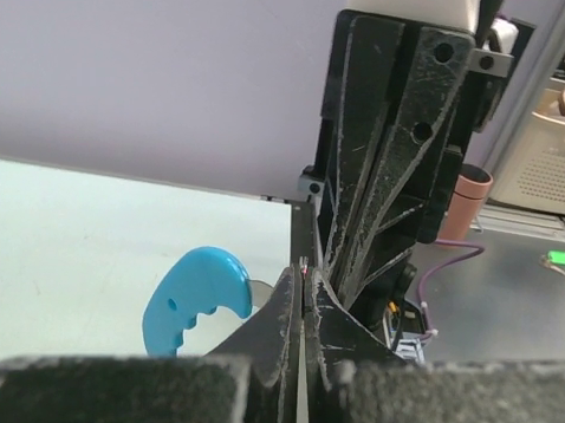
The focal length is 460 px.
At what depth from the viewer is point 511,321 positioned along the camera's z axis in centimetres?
64.6

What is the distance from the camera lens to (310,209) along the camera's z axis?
803 mm

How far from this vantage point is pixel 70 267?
0.600 meters

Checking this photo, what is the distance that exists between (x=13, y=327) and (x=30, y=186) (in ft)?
0.925

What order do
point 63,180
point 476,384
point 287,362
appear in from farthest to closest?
point 63,180
point 287,362
point 476,384

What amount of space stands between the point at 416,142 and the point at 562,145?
78.1 centimetres

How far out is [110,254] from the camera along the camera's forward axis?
63.2 centimetres

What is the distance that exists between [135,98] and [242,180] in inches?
8.99

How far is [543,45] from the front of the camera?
0.723 metres

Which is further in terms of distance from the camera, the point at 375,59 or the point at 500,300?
the point at 500,300

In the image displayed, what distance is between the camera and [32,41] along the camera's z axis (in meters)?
0.729

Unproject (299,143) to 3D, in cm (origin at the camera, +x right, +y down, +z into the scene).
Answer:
(3.1, -11.9, 81.6)

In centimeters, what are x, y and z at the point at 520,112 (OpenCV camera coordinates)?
(42.0, -17.4, 79.1)

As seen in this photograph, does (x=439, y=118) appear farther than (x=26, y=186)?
No

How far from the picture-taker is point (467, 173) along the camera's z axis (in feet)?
2.373

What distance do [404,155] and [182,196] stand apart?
0.608m

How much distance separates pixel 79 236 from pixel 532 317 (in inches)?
26.09

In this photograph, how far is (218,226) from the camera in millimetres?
720

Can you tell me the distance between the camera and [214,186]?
2.849ft

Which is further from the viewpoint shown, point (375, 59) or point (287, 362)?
point (375, 59)

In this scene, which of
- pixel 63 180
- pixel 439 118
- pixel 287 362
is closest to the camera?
pixel 287 362

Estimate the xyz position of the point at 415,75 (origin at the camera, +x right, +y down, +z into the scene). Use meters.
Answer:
(0.056, -0.057, 0.192)

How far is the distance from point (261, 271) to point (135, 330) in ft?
0.622
